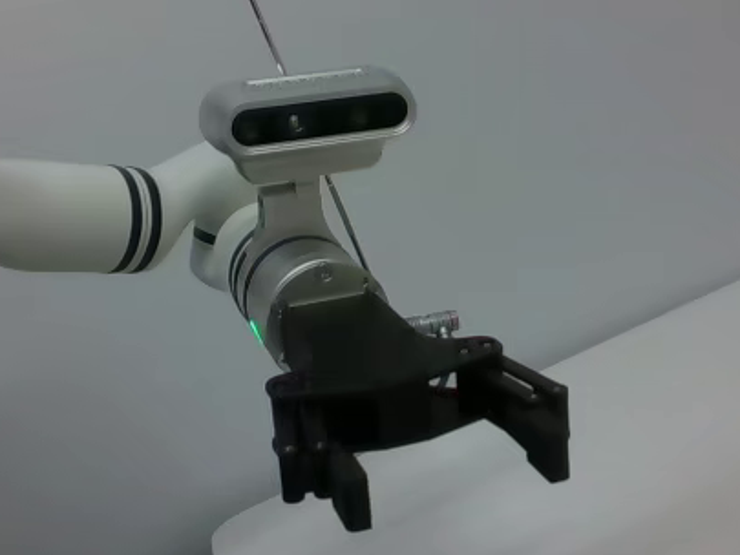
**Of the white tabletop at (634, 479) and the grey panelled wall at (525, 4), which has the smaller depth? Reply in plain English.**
The white tabletop at (634, 479) and the grey panelled wall at (525, 4) differ in depth, and the closer of them is the white tabletop.

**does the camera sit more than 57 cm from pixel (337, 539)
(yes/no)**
Yes.

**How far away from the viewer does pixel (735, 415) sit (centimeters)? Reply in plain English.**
In camera coordinates, pixel (735, 415) has a depth of 71 cm.

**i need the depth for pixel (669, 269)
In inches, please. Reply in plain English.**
The depth of pixel (669, 269) is 38 in.

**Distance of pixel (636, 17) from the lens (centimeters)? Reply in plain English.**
In this image, the depth of pixel (636, 17) is roughly 93 cm.

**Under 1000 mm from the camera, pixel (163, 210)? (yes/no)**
Yes.

